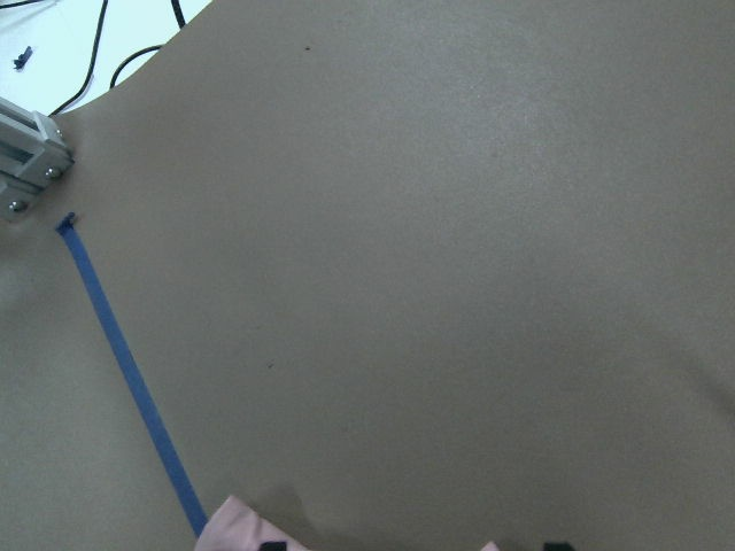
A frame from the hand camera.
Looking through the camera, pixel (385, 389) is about 25 cm away.
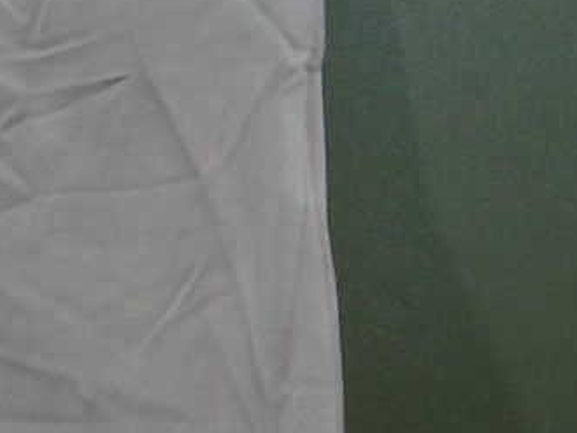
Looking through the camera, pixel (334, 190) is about 19 cm away.
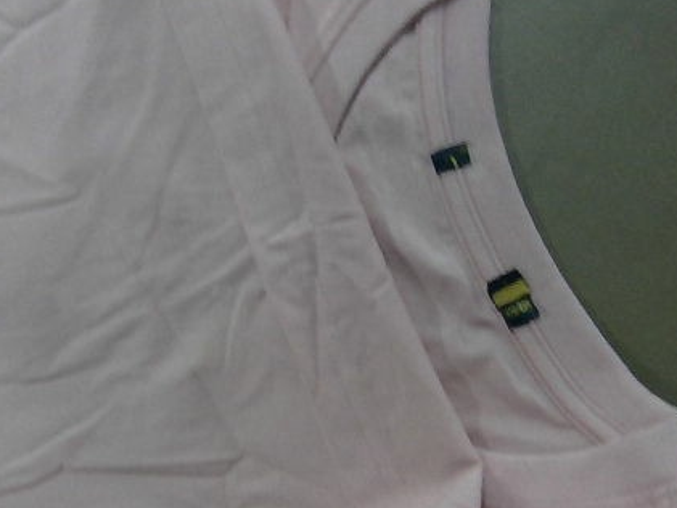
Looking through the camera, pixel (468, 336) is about 25 cm away.
